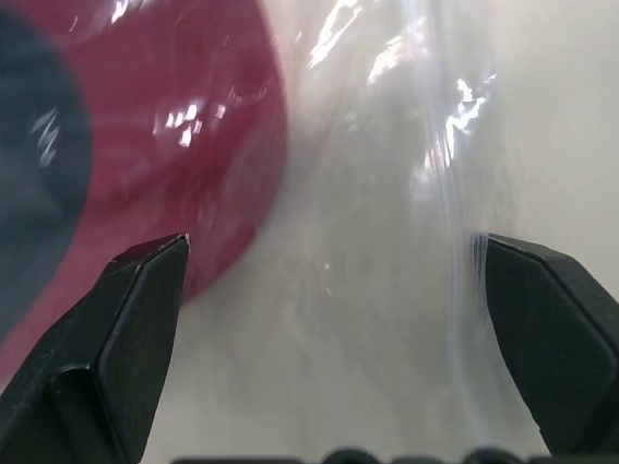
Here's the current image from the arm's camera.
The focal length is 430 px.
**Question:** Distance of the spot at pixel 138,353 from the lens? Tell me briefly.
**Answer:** I'd say 2.8 inches.

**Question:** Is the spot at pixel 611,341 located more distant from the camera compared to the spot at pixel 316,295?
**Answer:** no

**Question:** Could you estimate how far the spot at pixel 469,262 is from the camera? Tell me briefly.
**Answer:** I'd say 4.0 inches.

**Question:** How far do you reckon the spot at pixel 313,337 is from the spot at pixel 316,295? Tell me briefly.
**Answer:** Best guess: 0.5 inches.

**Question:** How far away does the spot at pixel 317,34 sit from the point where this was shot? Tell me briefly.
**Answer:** Close to 4.3 inches.

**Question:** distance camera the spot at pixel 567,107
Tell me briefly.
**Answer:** Estimated at 3.6 inches.

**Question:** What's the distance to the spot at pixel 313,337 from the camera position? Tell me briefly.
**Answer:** 4.3 inches from the camera.

